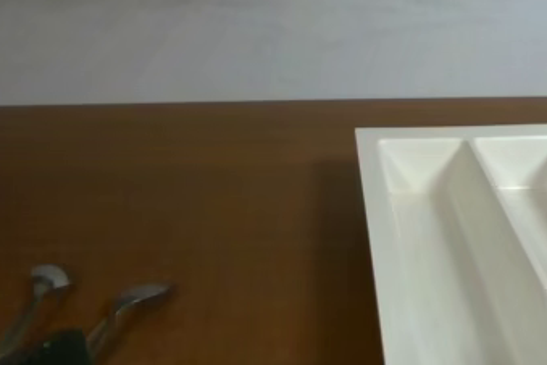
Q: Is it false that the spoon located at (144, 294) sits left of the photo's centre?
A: no
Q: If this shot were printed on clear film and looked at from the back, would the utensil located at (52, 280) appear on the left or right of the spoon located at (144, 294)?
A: right
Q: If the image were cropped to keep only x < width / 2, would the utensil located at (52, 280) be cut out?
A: no
